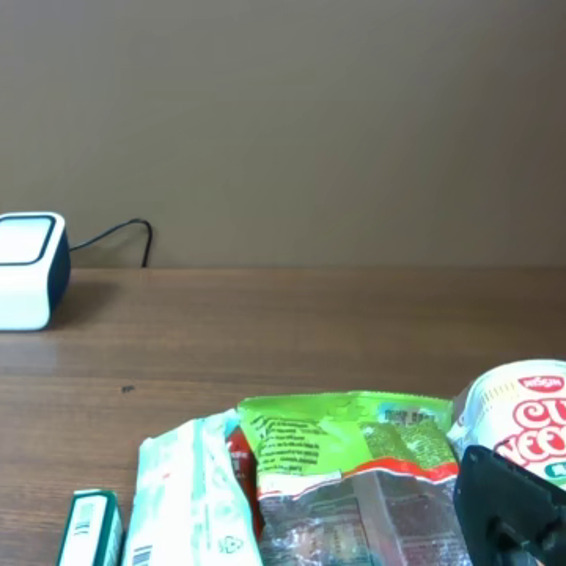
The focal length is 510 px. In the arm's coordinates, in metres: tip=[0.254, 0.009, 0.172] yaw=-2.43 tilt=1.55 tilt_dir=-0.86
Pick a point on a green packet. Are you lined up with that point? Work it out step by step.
Green packet: at (349, 448)
Spot straight below the gripper: below the image
Error right in the image ≈ 0.077 m
Error up in the image ≈ 0.160 m
Image right, in the arm's axes = (cos(yaw), sin(yaw)) = (cos(-2.43), sin(-2.43)) = (-0.757, -0.653)
Image up, in the arm's axes = (-sin(yaw), cos(yaw)) = (0.653, -0.757)
Move = error right · image right + error up · image up = 0.077 · (-0.757, -0.653) + 0.160 · (0.653, -0.757) = (0.046, -0.171) m
Goal = tip + move = (0.254, 0.009) + (0.046, -0.171) = (0.300, -0.162) m
Length of the move = √(0.046² + (-0.171)²) = 0.177 m
Lined up (within 0.02 m)? 0.177 ≥ 0.02, so no
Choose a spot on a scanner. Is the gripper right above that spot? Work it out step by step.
Scanner: at (14, 272)
Spot straight below the gripper: below the image
Error right in the image ≈ -0.195 m
Error up in the image ≈ 0.377 m
Image right, in the arm's axes = (cos(yaw), sin(yaw)) = (cos(-2.43), sin(-2.43)) = (-0.757, -0.653)
Image up, in the arm's axes = (-sin(yaw), cos(yaw)) = (0.653, -0.757)
Move = error right · image right + error up · image up = -0.195 · (-0.757, -0.653) + 0.377 · (0.653, -0.757) = (0.394, -0.158) m
Goal = tip + move = (0.254, 0.009) + (0.394, -0.158) = (0.648, -0.149) m
Length of the move = √(0.394² + (-0.158)²) = 0.424 m
Lined up (within 0.02 m)? 0.424 ≥ 0.02, so no
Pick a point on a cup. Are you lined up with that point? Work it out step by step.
Cup: at (554, 433)
Spot straight below the gripper: below the image
Error right in the image ≈ 0.162 m
Error up in the image ≈ 0.119 m
Image right, in the arm's axes = (cos(yaw), sin(yaw)) = (cos(-2.43), sin(-2.43)) = (-0.757, -0.653)
Image up, in the arm's axes = (-sin(yaw), cos(yaw)) = (0.653, -0.757)
Move = error right · image right + error up · image up = 0.162 · (-0.757, -0.653) + 0.119 · (0.653, -0.757) = (-0.045, -0.196) m
Goal = tip + move = (0.254, 0.009) + (-0.045, -0.196) = (0.209, -0.187) m
Length of the move = √((-0.045)² + (-0.196)²) = 0.201 m
Lined up (within 0.02 m)? 0.201 ≥ 0.02, so no
